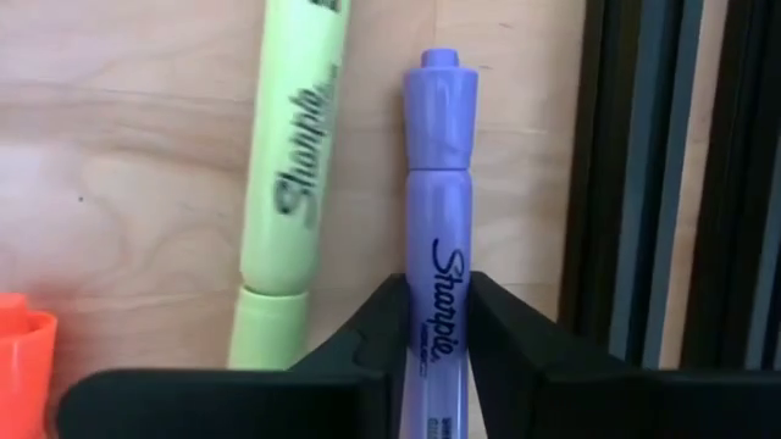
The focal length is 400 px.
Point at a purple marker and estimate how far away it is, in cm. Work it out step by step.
Position in the image: (435, 183)
Edge pixels: (406, 243), (469, 245)
Apparent size = √((469 − 406)² + (245 − 243)²) = 63 px
Real size ≈ 1.4 cm
Distance = focal length × real size / apparent size = 400 × 1.4 / 63 = 8.9 cm
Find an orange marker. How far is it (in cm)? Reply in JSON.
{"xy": [18, 366], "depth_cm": 7.9}
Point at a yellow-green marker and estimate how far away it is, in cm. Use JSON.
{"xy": [293, 183], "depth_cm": 8.5}
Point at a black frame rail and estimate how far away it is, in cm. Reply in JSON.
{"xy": [647, 183], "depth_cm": 10.8}
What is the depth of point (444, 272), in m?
0.089
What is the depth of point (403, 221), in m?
0.105
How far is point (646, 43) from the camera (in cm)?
10.0
